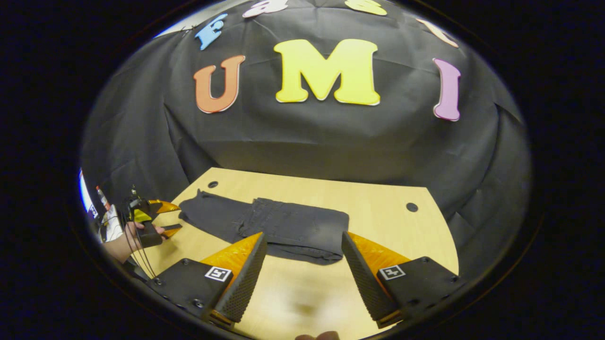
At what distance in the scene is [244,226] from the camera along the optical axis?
39.4 cm

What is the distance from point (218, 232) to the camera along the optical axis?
0.385 meters

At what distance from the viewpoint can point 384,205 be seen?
19.72 inches

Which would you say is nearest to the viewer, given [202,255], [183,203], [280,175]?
[202,255]

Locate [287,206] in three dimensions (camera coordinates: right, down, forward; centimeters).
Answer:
(-5.0, 11.4, 46.4)

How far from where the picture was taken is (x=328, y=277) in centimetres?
28.8

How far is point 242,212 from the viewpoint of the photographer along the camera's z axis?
1.533ft

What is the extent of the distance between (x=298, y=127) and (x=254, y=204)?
340 millimetres

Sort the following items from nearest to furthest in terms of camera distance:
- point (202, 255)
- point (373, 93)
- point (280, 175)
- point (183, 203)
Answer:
point (202, 255) → point (373, 93) → point (183, 203) → point (280, 175)

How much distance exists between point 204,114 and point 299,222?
2.143 ft

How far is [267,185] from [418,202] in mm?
661

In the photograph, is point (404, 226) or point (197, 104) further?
point (197, 104)

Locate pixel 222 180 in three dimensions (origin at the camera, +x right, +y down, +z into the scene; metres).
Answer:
(-0.399, 0.035, 0.663)

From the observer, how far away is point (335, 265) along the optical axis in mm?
318

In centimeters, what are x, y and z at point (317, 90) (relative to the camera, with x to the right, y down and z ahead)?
(4.7, -32.1, 43.3)

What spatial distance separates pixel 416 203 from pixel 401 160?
216mm

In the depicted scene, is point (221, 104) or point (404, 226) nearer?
point (404, 226)

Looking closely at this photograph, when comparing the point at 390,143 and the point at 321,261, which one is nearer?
the point at 321,261

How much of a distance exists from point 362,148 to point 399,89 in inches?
11.64

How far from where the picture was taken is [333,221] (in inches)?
16.06

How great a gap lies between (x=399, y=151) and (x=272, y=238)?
55.9 cm

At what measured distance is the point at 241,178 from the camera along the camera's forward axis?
0.677m
